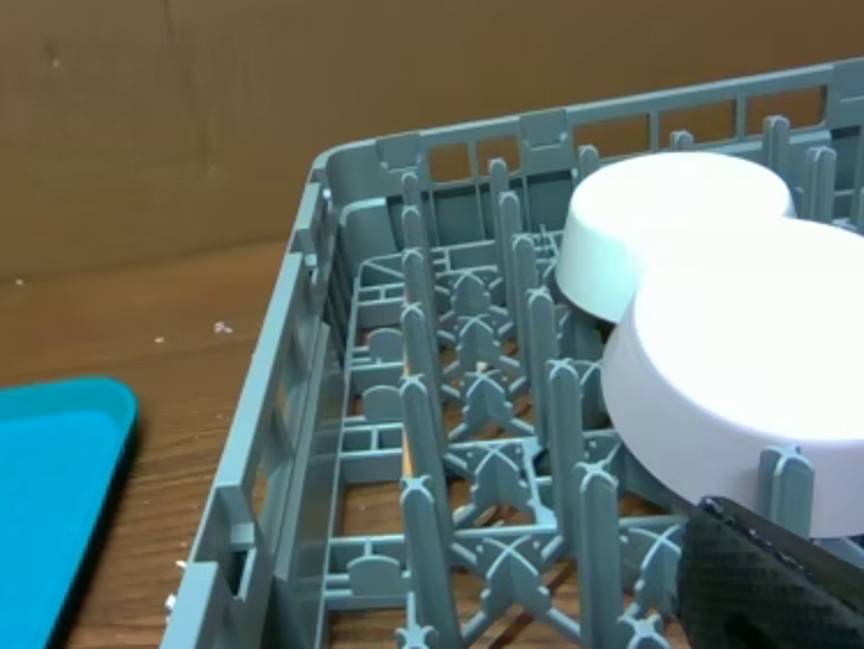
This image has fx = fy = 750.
<question>Is the teal tray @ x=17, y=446 still farther away than 8 inches along the line the tool tip is pointing?</question>
<answer>yes</answer>
<question>The teal tray left of the gripper?</question>
<answer>yes</answer>
